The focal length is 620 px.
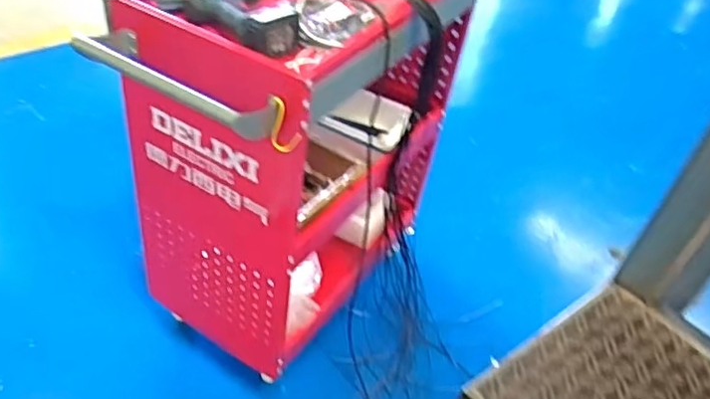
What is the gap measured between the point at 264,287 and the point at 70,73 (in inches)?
60.72

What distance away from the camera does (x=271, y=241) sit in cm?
116.6

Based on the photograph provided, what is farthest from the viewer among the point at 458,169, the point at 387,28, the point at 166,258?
the point at 458,169

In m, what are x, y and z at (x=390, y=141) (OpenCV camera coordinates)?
(0.079, -0.135, 1.492)

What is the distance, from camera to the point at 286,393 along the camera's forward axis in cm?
156.3

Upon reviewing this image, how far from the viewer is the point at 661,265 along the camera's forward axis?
81.4cm

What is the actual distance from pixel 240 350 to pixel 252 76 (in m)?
0.694

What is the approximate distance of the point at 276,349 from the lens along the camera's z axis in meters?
1.357

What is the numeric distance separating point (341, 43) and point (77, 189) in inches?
71.41

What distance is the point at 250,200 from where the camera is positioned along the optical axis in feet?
3.722

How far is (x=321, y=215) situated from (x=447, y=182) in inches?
45.90

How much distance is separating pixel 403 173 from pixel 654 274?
97.9cm

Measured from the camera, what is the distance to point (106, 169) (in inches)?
96.32

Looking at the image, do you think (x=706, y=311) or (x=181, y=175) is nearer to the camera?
(x=181, y=175)

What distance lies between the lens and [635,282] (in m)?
0.841

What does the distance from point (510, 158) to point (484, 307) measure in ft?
2.405

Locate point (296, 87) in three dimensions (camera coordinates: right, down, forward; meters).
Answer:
(-0.093, -0.173, 0.962)

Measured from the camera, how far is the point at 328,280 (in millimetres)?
1501

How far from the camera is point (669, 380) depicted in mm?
767

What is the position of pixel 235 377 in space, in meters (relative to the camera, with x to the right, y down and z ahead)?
(-0.313, 0.463, 1.569)

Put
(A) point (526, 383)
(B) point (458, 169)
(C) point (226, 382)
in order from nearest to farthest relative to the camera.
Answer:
(A) point (526, 383)
(C) point (226, 382)
(B) point (458, 169)

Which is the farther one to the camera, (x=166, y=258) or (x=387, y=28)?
(x=166, y=258)

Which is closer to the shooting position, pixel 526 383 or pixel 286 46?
pixel 526 383
